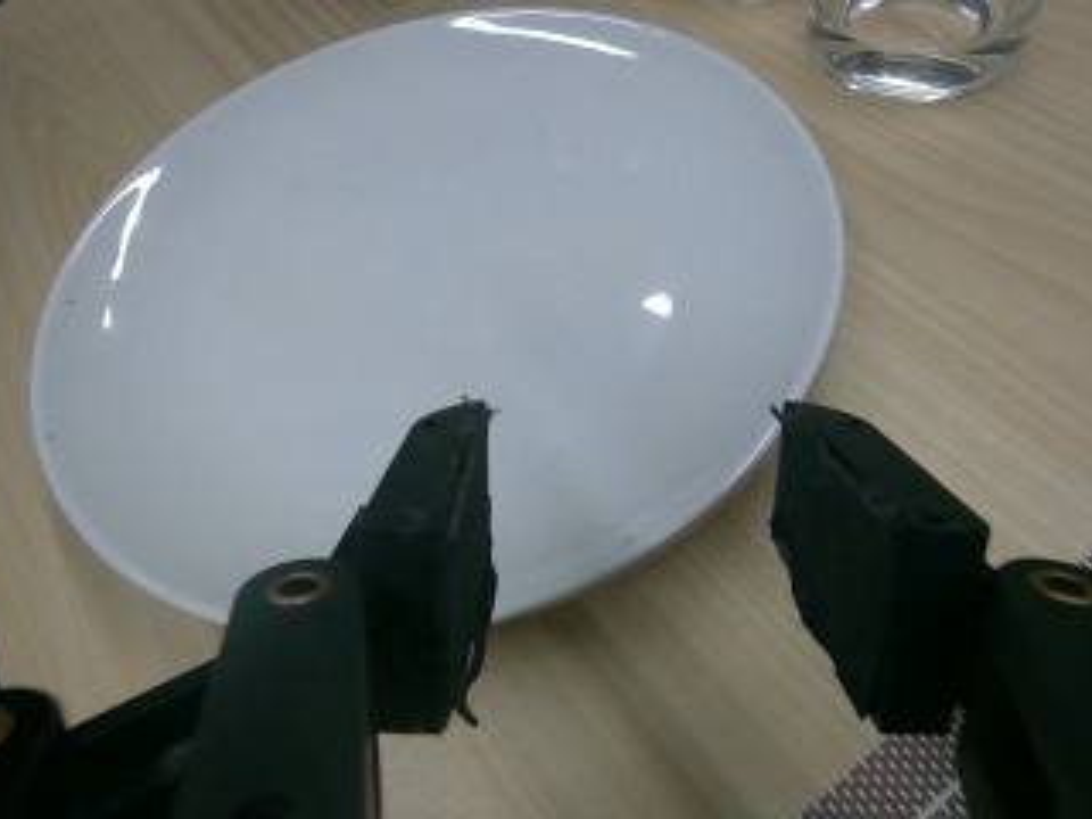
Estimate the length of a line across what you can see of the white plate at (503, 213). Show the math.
Real span: about 19.4 cm
Edge pixels: (41, 319), (833, 310)
Span in the image = sqrt((833 - 41)^2 + (319 - 310)^2) = 792 px
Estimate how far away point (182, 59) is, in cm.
29.7
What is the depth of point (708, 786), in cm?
13.4
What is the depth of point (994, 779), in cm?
6.5
